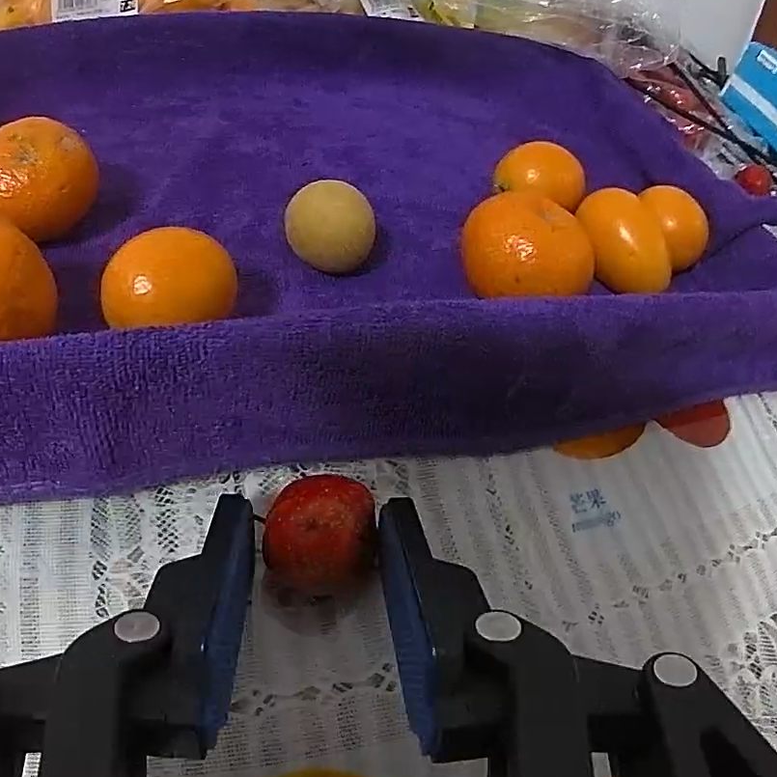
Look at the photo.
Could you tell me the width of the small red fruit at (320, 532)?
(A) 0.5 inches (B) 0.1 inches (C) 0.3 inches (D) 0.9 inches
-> D
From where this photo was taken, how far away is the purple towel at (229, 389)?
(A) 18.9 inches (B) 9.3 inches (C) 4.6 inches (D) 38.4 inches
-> C
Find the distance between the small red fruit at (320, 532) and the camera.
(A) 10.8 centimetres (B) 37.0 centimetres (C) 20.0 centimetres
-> A
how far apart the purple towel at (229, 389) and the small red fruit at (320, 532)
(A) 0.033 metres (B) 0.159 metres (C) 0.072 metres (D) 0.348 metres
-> A
